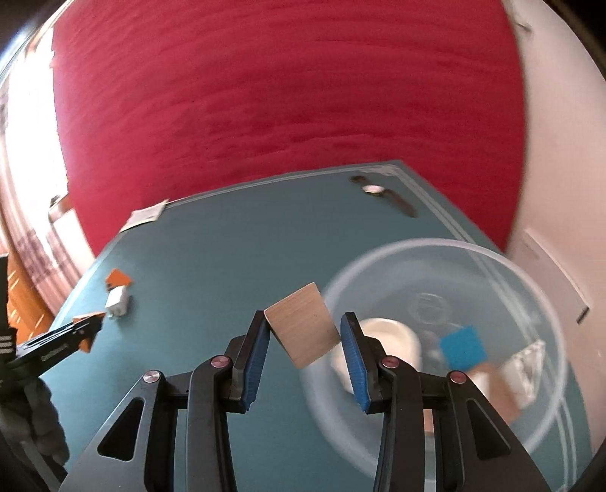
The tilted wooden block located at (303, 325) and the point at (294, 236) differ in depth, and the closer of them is the tilted wooden block located at (303, 325).
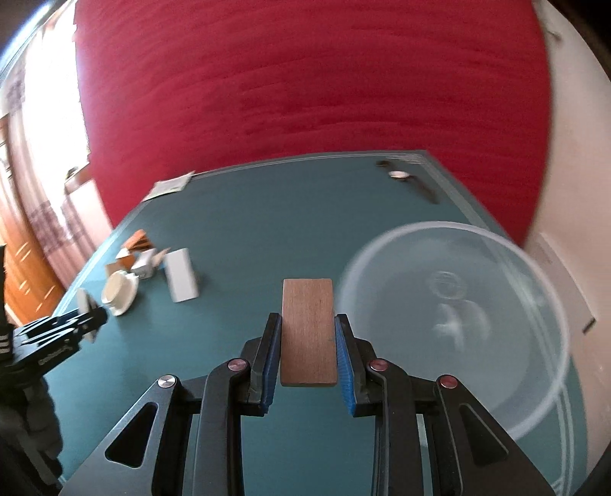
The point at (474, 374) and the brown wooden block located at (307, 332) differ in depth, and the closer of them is the brown wooden block located at (307, 332).
